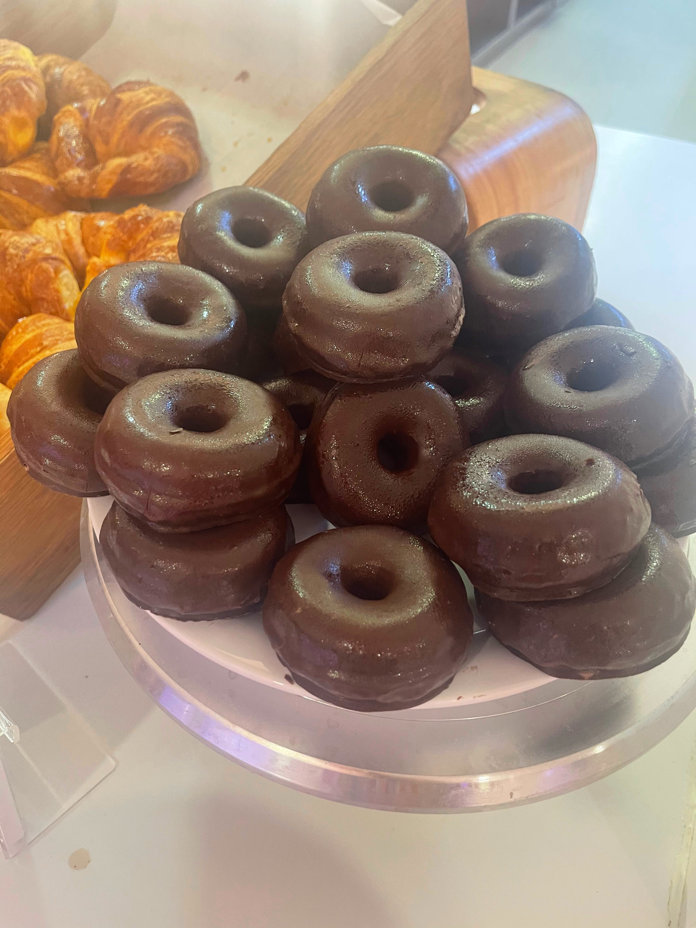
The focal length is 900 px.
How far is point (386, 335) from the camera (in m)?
0.374
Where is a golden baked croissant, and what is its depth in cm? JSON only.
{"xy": [125, 142], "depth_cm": 69.1}
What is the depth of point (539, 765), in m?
0.422
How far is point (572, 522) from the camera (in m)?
0.338
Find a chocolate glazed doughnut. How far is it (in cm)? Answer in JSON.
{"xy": [537, 517], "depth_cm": 34.1}
